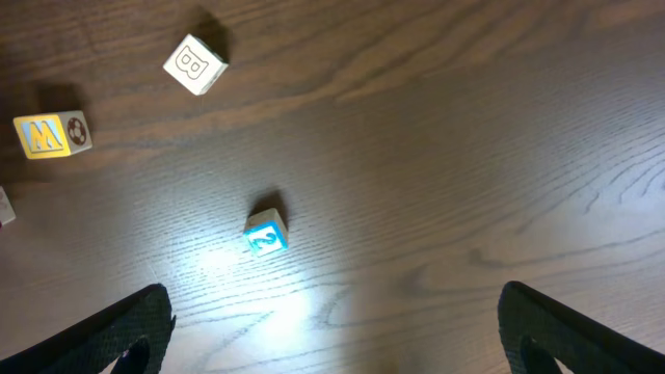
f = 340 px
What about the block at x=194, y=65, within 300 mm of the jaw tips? Yep
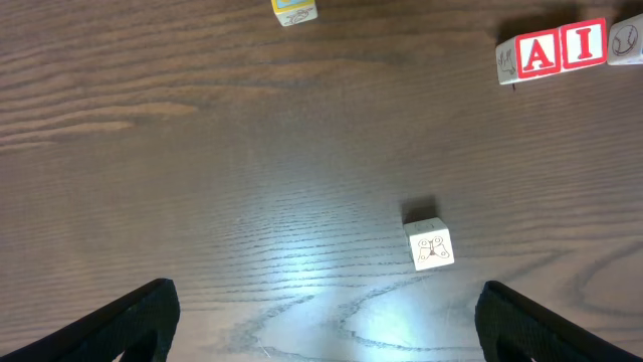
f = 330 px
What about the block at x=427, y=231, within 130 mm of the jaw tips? Nope
